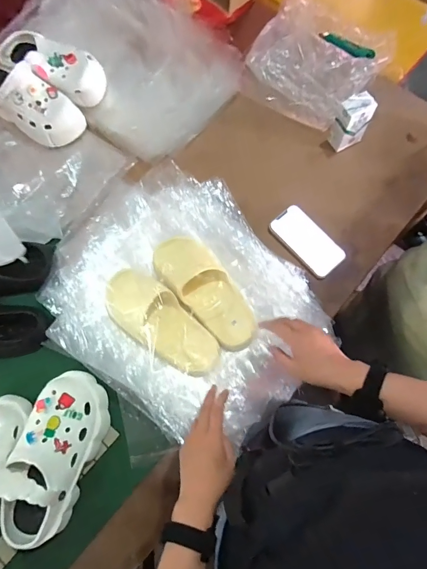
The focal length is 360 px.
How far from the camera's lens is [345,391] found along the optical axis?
0.46 metres

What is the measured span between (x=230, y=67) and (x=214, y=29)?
0.08 metres

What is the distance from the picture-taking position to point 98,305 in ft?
2.19

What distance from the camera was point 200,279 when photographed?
635 mm

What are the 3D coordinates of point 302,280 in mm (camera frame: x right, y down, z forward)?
(170, -7, 683)

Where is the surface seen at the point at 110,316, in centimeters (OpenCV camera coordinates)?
(-18.6, 6.1, 66.0)

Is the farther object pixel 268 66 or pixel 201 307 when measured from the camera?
pixel 268 66

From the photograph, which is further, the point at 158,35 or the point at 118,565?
the point at 158,35

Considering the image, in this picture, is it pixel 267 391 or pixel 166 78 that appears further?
pixel 166 78

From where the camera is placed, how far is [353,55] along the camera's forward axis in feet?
2.93

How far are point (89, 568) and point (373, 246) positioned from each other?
788mm

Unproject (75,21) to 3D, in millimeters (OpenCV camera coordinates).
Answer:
(-320, -609, 902)

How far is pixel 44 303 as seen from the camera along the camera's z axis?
26.27 inches

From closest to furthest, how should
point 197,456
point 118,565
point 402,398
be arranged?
point 402,398 < point 197,456 < point 118,565

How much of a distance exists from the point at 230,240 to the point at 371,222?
305 mm

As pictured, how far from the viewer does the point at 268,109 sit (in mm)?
843

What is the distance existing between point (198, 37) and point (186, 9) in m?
0.07

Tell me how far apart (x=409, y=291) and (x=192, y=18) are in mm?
750

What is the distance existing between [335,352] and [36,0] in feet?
3.50

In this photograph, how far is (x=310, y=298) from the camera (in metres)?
0.67

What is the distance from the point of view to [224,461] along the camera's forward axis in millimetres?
460

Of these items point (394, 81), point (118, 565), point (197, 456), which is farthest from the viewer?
point (394, 81)

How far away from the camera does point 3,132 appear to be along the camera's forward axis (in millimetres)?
867
